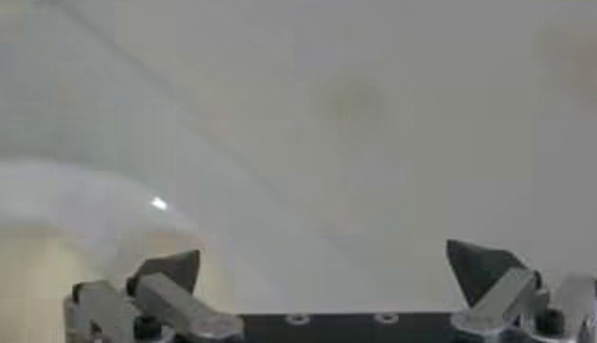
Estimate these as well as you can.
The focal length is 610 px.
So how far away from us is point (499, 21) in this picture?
Roughly 59.0cm.
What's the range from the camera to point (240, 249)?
Roughly 56.9cm.
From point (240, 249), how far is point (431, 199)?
Roughly 22.2cm.
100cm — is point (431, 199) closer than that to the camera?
Yep.
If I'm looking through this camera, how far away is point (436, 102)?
Roughly 62.9cm.
